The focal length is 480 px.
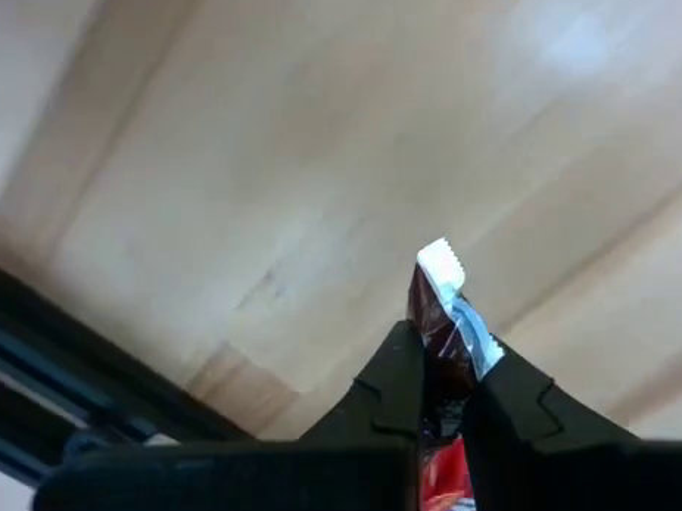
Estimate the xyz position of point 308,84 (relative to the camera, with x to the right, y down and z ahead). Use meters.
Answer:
(-0.009, -0.051, 0.144)

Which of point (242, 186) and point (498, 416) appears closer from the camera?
point (498, 416)

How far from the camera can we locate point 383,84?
14.0 centimetres

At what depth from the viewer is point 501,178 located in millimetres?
146

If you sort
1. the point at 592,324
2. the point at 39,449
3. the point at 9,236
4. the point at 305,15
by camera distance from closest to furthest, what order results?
the point at 305,15 < the point at 592,324 < the point at 9,236 < the point at 39,449

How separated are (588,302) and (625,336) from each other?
0.021 m

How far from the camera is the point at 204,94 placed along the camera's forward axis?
0.496ft

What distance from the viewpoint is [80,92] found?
158 millimetres

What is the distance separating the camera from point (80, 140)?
6.50 inches

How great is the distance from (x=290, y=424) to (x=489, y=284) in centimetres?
10.5

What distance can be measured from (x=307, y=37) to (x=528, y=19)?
62 millimetres

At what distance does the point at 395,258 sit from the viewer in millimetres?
164

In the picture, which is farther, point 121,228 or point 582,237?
point 121,228

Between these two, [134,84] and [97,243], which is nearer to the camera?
[134,84]

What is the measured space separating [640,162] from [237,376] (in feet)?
0.543

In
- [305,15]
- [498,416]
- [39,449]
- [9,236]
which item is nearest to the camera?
[498,416]

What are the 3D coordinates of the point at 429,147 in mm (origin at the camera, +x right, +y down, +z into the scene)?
(28, -33, 146)

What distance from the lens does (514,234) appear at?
0.500 ft

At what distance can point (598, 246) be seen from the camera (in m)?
0.149

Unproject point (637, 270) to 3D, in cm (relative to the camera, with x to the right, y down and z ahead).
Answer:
(10.0, 0.5, 15.0)

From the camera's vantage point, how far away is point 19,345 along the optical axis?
18.0 centimetres

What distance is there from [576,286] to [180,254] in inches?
5.52

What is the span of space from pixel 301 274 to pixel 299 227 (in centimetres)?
1.8
